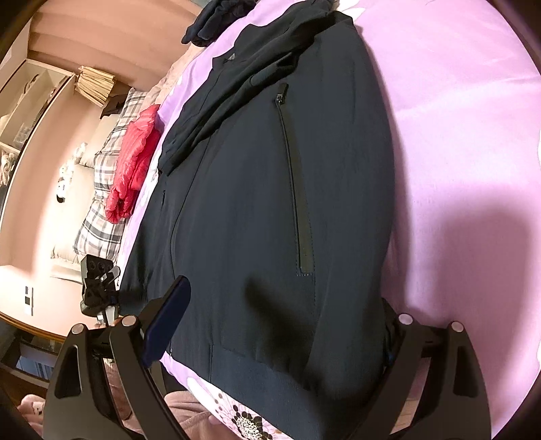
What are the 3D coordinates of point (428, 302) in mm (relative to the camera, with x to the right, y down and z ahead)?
(80, 41, 76)

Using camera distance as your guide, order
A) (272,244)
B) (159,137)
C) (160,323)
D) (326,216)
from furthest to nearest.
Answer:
(159,137), (272,244), (326,216), (160,323)

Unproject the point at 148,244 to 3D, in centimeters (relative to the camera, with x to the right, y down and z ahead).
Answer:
(-23.2, 4.8, 35.6)

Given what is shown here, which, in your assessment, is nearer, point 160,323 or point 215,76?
point 160,323

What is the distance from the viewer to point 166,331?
7.9 cm

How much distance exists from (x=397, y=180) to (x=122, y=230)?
113.5cm

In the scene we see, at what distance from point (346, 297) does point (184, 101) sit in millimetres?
839

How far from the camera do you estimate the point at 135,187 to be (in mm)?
744

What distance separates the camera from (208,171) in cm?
24.5

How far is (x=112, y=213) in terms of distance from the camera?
0.755 metres

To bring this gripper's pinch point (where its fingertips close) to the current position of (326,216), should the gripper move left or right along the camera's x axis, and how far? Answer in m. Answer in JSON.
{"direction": "right", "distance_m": 0.033}

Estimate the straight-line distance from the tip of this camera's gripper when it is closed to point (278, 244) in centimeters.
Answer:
2.4

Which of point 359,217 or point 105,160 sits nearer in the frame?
point 359,217

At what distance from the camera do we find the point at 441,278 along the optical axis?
7.4 centimetres

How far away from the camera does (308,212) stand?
0.433ft

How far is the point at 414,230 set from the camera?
0.092 metres

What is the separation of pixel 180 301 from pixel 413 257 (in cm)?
12.5

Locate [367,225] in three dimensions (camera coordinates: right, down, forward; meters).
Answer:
(0.050, 0.003, 0.098)

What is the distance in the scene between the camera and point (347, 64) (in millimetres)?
137

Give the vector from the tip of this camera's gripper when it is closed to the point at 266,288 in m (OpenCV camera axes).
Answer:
(-0.003, 0.009, 0.006)

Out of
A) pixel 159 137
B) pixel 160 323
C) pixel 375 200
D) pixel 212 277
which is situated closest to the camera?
pixel 160 323

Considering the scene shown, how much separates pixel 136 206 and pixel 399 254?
3.004 feet

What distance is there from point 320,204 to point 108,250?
114.9 centimetres

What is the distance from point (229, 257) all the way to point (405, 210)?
0.135m

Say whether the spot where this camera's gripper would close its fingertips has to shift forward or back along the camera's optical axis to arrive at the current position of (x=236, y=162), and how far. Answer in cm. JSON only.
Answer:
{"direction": "forward", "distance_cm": 7.7}

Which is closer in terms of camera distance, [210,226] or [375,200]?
[375,200]

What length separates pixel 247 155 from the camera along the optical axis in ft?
0.650
